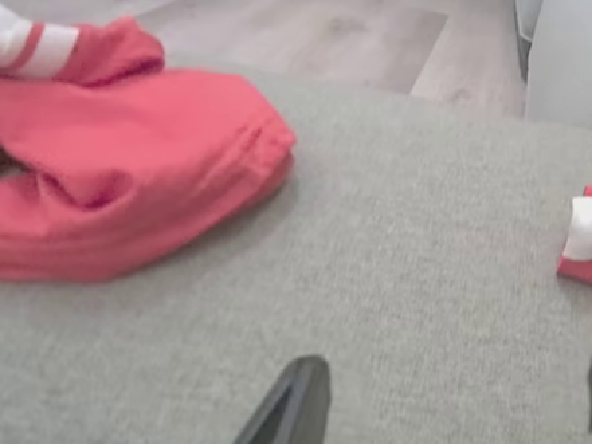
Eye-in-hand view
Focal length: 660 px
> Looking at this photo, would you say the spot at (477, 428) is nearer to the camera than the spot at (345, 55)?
yep
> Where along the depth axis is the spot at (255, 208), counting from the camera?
26.8 cm
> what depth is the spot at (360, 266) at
23.6 cm
